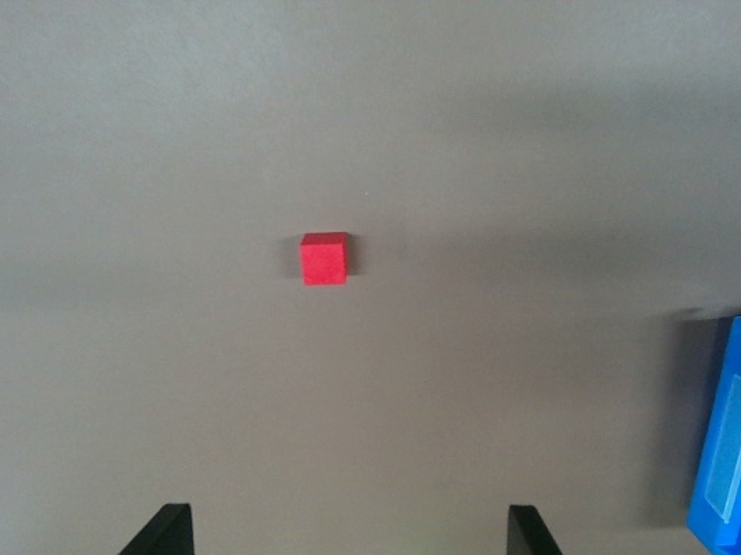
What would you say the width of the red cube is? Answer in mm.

Approx. 36 mm.

